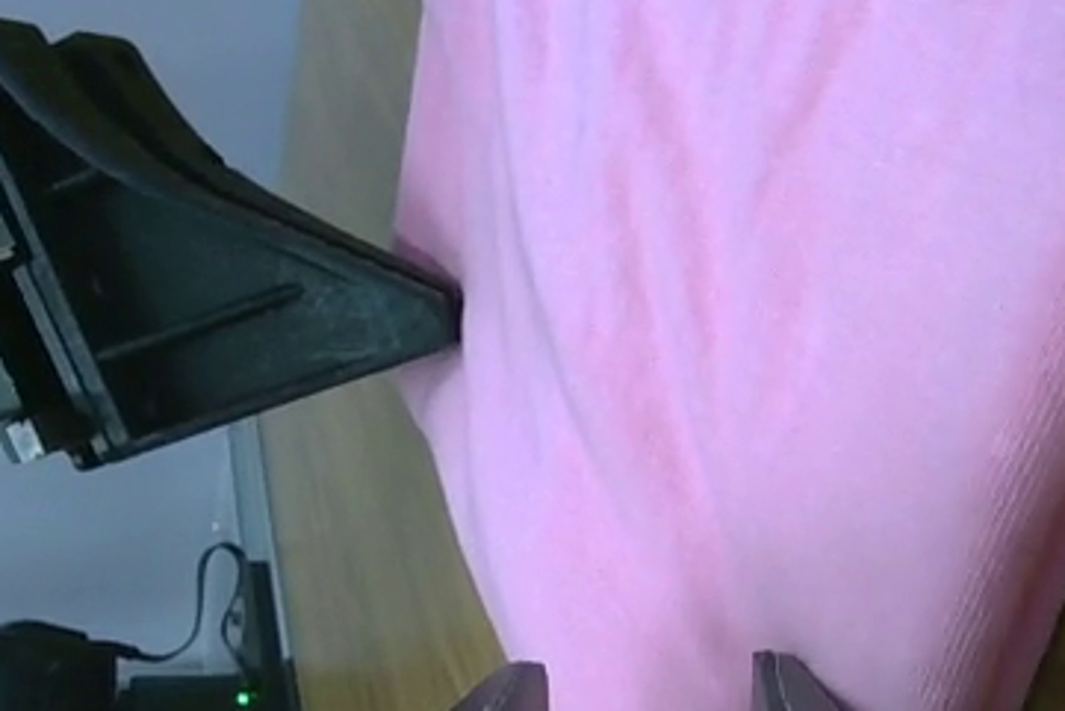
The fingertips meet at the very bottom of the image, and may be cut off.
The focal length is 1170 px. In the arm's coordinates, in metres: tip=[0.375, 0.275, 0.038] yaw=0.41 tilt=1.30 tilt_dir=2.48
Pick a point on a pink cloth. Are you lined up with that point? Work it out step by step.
Pink cloth: at (824, 125)
Going straight down, the gripper lands at: (703, 681)
Offset right in the image: about 0.035 m
Offset up in the image: about 0.061 m
Image right, in the arm's axes = (cos(yaw), sin(yaw)) = (cos(0.41), sin(0.41)) = (0.917, 0.399)
Image up, in the arm's axes = (-sin(yaw), cos(yaw)) = (-0.399, 0.917)
Move = offset right * image right + offset up * image up = 0.035 * (0.917, 0.399) + 0.061 * (-0.399, 0.917) = (0.008, 0.070) m
New position = tip + move = (0.375, 0.275) + (0.008, 0.070) = (0.383, 0.345) m
Distance to move = sqrt(0.008^2 + 0.070^2) = 0.070 m
Lined up (within 0.02 m)? 0.070 >= 0.02, so no
